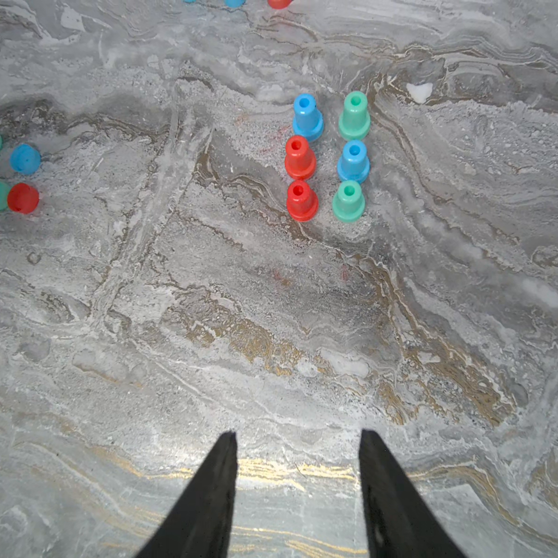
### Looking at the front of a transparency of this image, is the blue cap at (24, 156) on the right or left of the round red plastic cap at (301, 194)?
left

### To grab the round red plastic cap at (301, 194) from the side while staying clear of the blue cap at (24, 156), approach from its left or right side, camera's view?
right

